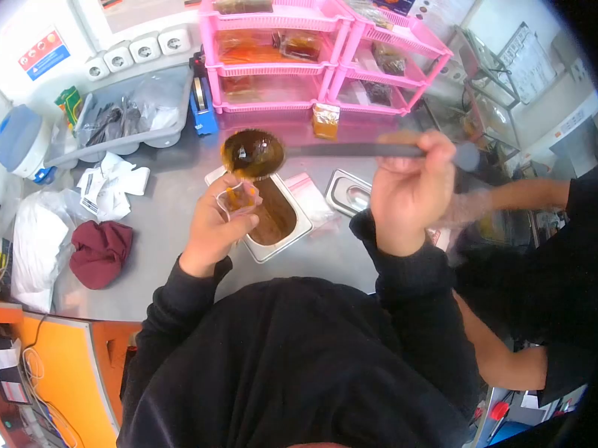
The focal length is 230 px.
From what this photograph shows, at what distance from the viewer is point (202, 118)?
496mm

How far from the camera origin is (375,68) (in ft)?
1.708

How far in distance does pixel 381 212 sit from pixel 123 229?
1.703 ft

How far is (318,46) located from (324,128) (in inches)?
9.46

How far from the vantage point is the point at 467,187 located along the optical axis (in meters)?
0.487

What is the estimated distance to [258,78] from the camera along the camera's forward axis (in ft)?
1.999

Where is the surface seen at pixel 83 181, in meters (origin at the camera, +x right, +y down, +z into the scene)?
(-0.587, -0.124, 0.417)

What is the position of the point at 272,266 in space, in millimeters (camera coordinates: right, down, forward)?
(-68, 111, 585)

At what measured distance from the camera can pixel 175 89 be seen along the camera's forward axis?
0.509 meters

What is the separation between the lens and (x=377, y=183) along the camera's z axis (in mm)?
212

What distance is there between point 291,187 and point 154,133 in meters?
0.364

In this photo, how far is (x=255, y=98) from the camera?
615 millimetres

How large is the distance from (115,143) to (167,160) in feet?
0.554

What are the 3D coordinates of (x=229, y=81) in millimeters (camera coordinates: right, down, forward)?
(-204, -452, 596)

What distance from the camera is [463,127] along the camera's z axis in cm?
78.9

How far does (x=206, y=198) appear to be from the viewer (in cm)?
23.0

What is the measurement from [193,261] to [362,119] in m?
0.790

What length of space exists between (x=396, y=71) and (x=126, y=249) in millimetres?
902
